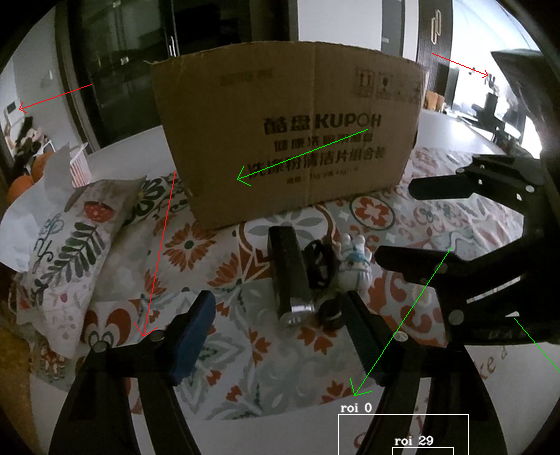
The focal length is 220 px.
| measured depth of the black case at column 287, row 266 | 138 mm |
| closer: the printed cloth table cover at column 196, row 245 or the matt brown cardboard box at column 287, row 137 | The matt brown cardboard box |
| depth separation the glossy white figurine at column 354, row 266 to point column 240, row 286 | 22 mm |
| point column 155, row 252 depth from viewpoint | 184 mm |
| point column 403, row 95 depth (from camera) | 132 mm |
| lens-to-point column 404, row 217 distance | 199 mm |
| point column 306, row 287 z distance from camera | 130 mm |
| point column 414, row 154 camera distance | 292 mm |
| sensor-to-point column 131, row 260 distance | 178 mm |
